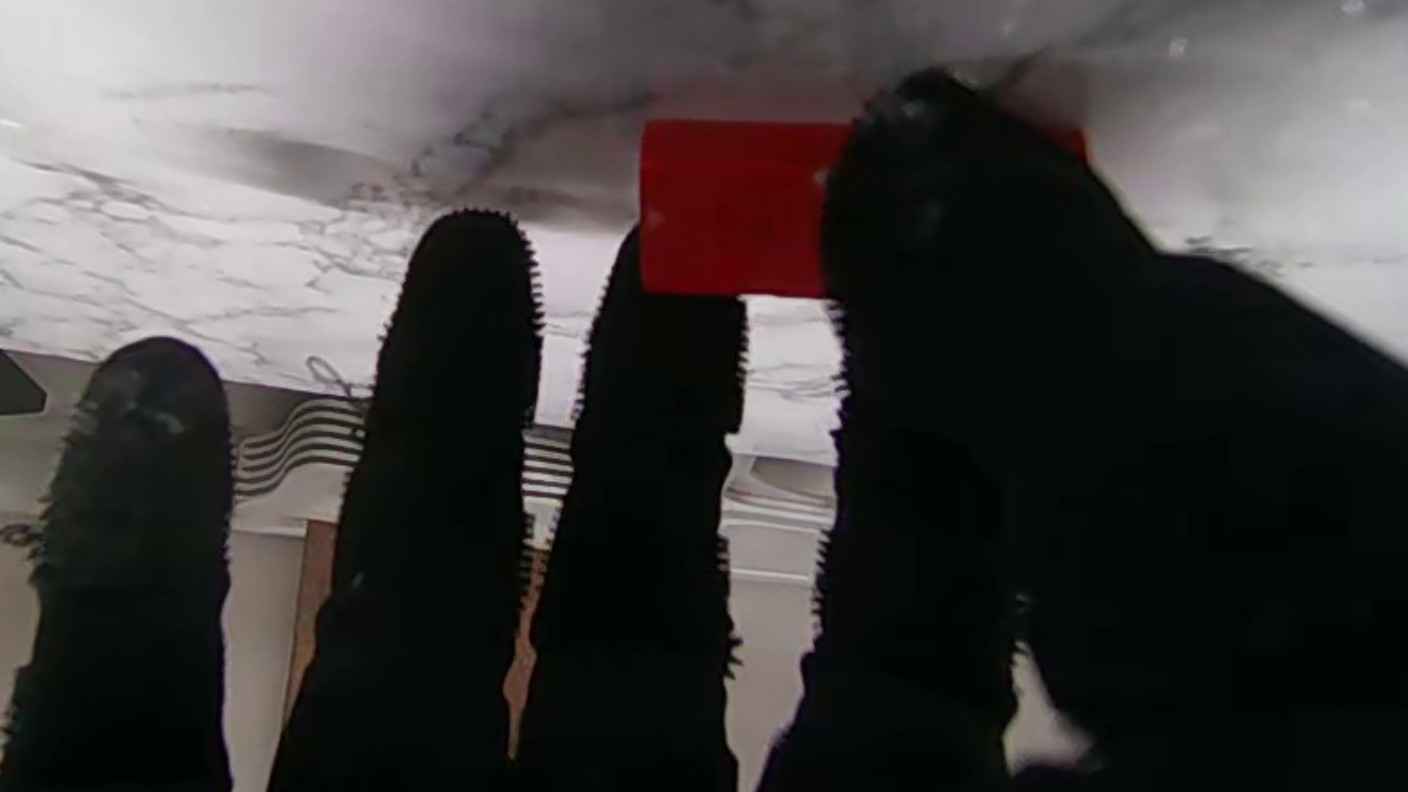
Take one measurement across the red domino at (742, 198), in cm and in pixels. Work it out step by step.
Actual size ≈ 1.8 cm
Edge pixels: (739, 295), (745, 122)
Apparent size = √((745 − 739)² + (295 − 122)²) = 173 px
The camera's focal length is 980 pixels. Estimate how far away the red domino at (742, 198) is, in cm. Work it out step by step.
Depth = focal length × actual size ÷ apparent size = 980 × 1.8 ÷ 173 = 10.2 cm
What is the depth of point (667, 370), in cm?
10.8
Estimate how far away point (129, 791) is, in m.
0.093
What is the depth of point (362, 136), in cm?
11.8
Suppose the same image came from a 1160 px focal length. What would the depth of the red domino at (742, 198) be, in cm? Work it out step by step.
Depth = focal length × actual size ÷ apparent size = 1160 × 1.8 ÷ 173 = 12.1 cm
